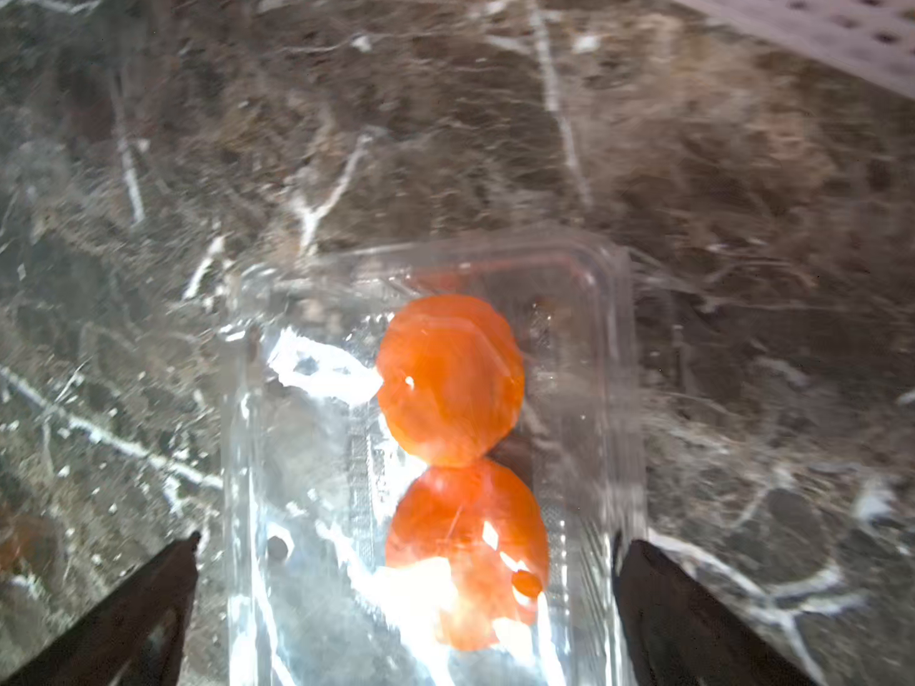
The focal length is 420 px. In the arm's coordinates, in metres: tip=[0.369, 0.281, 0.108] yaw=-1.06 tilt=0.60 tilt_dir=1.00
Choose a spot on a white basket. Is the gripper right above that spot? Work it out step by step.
White basket: at (845, 5)
Where the gripper would land: (459, 481)
Offset right in the image ≈ 0.126 m
Offset up in the image ≈ 0.151 m
Image right, in the arm's axes = (cos(yaw), sin(yaw)) = (cos(-1.06), sin(-1.06)) = (0.489, -0.872)
Image up, in the arm's axes = (-sin(yaw), cos(yaw)) = (0.872, 0.489)
Move = offset right × image right + offset up × image up = 0.126 × (0.489, -0.872) + 0.151 × (0.872, 0.489) = (0.193, -0.036) m
New position = tip + move = (0.369, 0.281) + (0.193, -0.036) = (0.562, 0.245) m
Distance to move = √(0.193² + (-0.036)²) = 0.196 m
Lined up (within 0.02 m)? 0.196 ≥ 0.02, so no
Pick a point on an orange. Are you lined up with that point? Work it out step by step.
Orange: at (450, 359)
Where the gripper would land: (459, 481)
Offset right in the image ≈ -0.001 m
Offset up in the image ≈ 0.042 m
Image right, in the arm's axes = (cos(yaw), sin(yaw)) = (cos(-1.06), sin(-1.06)) = (0.489, -0.872)
Image up, in the arm's axes = (-sin(yaw), cos(yaw)) = (0.872, 0.489)
Move = offset right × image right + offset up × image up = -0.001 × (0.489, -0.872) + 0.042 × (0.872, 0.489) = (0.036, 0.021) m
New position = tip + move = (0.369, 0.281) + (0.036, 0.021) = (0.405, 0.302) m
Distance to move = √(0.036² + 0.021²) = 0.042 m
Lined up (within 0.02 m)? 0.042 ≥ 0.02, so no
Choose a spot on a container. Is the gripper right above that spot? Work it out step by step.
Container: at (320, 471)
Where the gripper would land: (459, 481)
Offset right in the image ≈ -0.075 m
Offset up in the image ≈ -0.011 m (as if seen from straight overhead; perspective puts the point's pixel above the landing spot)
Image right, in the arm's axes = (cos(yaw), sin(yaw)) = (cos(-1.06), sin(-1.06)) = (0.489, -0.872)
Image up, in the arm's axes = (-sin(yaw), cos(yaw)) = (0.872, 0.489)
Move = offset right × image right + offset up × image up = -0.075 × (0.489, -0.872) + (-0.011) × (0.872, 0.489) = (-0.046, 0.060) m
New position = tip + move = (0.369, 0.281) + (-0.046, 0.060) = (0.323, 0.341) m
Distance to move = √((-0.046)² + 0.060²) = 0.076 m
Lined up (within 0.02 m)? 0.076 ≥ 0.02, so no
